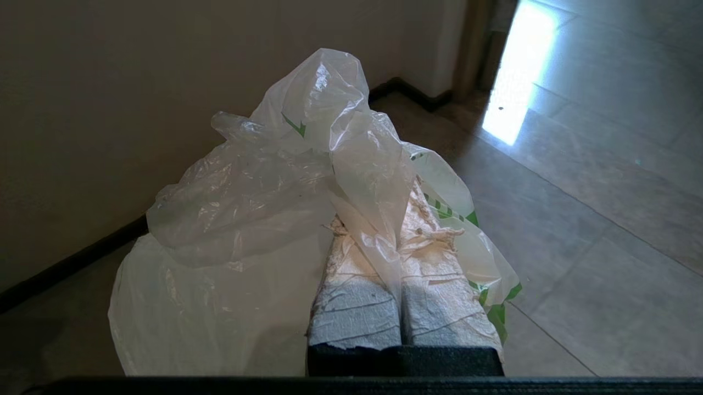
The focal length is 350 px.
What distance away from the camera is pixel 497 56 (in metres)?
1.170

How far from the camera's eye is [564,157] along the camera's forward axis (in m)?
1.023

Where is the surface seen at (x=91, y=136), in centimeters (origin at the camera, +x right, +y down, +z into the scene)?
(-53.3, -12.9, 72.1)

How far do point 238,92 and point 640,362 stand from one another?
1040 millimetres

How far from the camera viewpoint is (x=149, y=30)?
678mm

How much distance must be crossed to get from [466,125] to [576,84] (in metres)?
0.472

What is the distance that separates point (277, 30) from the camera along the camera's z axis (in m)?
0.852

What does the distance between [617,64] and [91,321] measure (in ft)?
6.020

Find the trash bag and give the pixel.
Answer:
[263,208]

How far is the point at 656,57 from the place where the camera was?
1.326 metres

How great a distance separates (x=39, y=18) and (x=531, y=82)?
4.430ft

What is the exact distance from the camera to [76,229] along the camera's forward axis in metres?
0.813

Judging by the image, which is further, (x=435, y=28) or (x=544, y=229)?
(x=435, y=28)

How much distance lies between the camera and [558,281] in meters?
0.785

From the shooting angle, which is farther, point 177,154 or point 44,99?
point 177,154

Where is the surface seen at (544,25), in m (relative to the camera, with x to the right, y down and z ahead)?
(0.836, -0.755, 1.520)

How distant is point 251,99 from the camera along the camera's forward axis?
91.5 centimetres

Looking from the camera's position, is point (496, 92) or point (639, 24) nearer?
point (496, 92)
